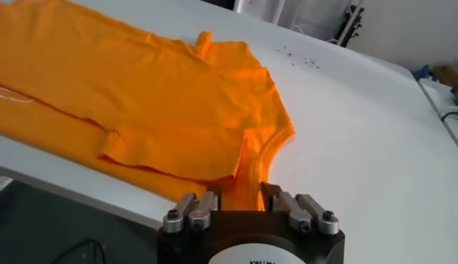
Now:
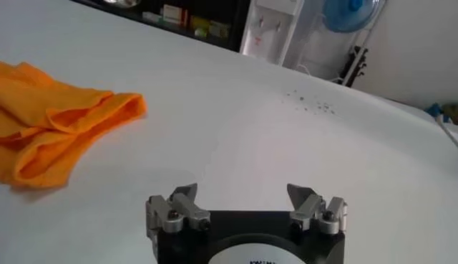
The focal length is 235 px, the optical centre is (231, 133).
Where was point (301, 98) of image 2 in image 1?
[289, 54]
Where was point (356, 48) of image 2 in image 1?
[351, 7]
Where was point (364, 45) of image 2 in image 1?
[360, 4]
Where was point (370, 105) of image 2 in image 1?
[355, 62]
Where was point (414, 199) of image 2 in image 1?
[380, 139]
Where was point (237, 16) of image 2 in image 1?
out of view
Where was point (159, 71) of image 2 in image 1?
[155, 27]
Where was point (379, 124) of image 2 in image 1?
[361, 79]
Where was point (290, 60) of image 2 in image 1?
[285, 20]
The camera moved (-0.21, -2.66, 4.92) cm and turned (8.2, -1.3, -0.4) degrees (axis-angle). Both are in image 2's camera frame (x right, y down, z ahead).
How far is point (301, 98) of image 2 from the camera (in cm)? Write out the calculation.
Match in image 1: (289, 54)
Lens distortion: small
With the camera's turn undone = (289, 54) rotated by (-8.2, 1.3, 0.4) degrees = (293, 90)
Shift in x = 293 - 301 = -8 px, too small to triangulate
Depth by eye ≈ 51.4 cm
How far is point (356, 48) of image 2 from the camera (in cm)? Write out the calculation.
Match in image 1: (351, 7)
Lens distortion: small
With the camera's turn undone = (351, 7) rotated by (-8.2, 1.3, 0.4) degrees = (351, 47)
Shift in x = 351 - 356 = -5 px, too small to triangulate
Depth by eye ≈ 165.0 cm
